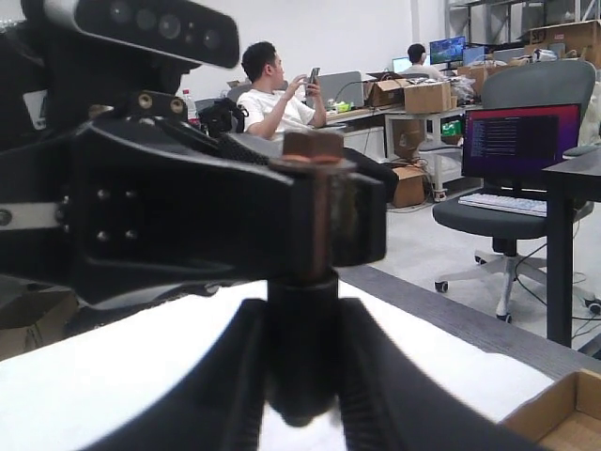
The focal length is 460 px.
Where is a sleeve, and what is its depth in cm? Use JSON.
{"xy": [255, 116], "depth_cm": 247.8}
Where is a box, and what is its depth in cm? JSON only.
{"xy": [428, 98], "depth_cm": 330.7}
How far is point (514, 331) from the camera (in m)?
0.566
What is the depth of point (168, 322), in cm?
68.9
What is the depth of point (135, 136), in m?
0.132
